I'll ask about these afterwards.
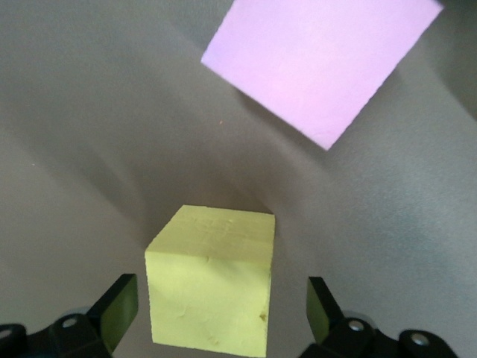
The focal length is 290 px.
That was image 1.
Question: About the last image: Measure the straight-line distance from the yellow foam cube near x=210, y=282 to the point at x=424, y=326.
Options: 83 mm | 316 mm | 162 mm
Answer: 162 mm

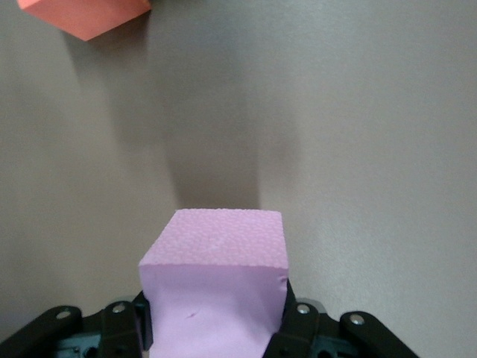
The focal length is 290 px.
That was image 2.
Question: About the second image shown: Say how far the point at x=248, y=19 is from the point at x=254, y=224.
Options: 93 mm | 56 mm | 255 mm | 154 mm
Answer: 154 mm

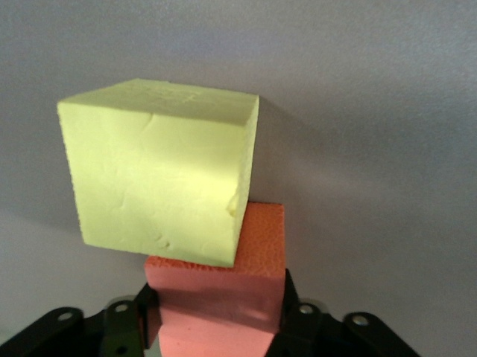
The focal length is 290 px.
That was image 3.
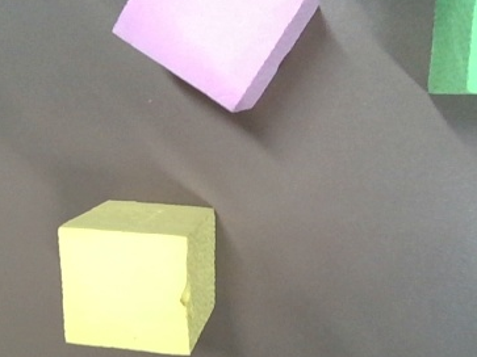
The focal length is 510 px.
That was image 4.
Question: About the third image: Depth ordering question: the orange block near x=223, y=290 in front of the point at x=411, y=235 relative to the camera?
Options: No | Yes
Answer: Yes

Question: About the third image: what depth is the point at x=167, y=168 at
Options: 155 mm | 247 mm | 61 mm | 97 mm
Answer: 97 mm

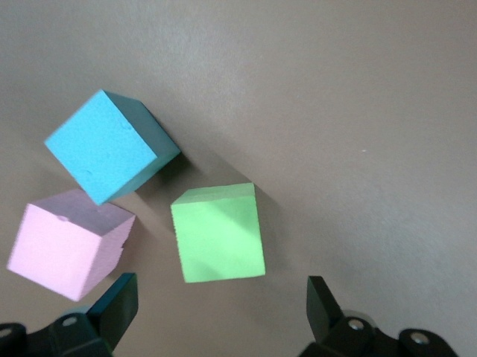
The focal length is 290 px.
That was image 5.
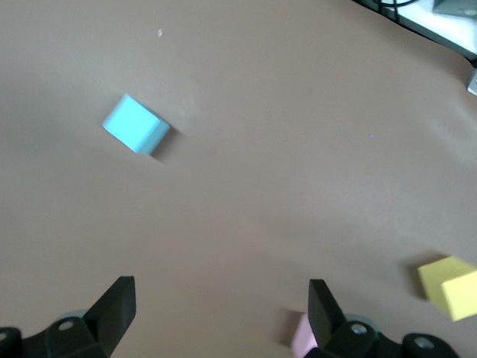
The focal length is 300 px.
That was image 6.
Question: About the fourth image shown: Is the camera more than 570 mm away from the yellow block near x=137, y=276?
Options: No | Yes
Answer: No

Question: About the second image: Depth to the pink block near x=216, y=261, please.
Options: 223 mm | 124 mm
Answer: 124 mm

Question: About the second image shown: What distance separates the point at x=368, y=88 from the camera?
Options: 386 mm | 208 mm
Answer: 208 mm

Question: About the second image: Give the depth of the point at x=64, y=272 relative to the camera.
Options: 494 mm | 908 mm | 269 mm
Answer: 269 mm

